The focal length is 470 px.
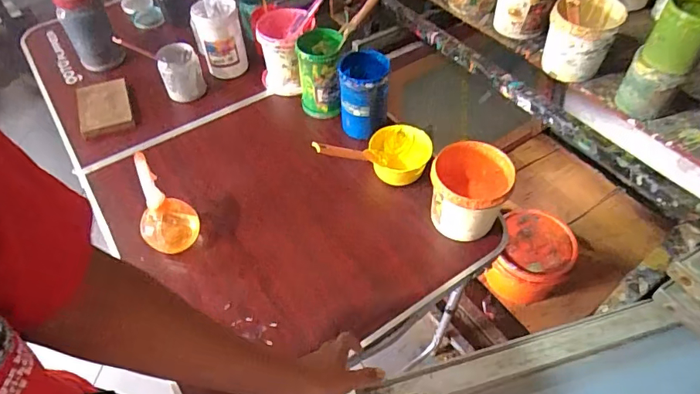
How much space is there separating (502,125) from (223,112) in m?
0.929

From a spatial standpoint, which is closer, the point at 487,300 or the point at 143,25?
the point at 143,25

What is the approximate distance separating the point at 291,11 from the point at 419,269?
1.989 feet

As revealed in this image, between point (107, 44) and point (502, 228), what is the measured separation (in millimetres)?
919

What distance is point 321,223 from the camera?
80.6cm

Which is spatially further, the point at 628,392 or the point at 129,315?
the point at 628,392

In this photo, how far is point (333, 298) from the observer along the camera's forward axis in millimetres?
719

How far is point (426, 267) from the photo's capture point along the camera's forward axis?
0.769 m

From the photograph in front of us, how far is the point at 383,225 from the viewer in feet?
2.703

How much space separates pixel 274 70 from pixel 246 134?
158 millimetres

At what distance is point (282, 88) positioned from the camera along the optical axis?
1.042 meters

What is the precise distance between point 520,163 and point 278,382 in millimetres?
1356

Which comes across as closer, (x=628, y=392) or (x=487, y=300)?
(x=628, y=392)

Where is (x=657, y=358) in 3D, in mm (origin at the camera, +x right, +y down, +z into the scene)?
(407, 214, 615)

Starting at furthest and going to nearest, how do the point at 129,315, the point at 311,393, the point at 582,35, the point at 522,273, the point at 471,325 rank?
the point at 471,325, the point at 522,273, the point at 582,35, the point at 311,393, the point at 129,315

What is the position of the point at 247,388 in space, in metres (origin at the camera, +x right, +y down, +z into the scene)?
(-0.107, 0.201, 0.487)

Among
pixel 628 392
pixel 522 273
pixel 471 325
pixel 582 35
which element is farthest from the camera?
pixel 471 325

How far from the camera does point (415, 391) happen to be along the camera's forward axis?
595mm

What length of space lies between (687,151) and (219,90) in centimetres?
93.4

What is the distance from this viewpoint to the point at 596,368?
612 millimetres

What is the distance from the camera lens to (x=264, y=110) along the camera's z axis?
3.369 ft

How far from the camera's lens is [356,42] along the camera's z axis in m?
1.193

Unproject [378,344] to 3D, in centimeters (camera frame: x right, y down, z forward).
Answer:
(4.3, 22.4, 70.5)
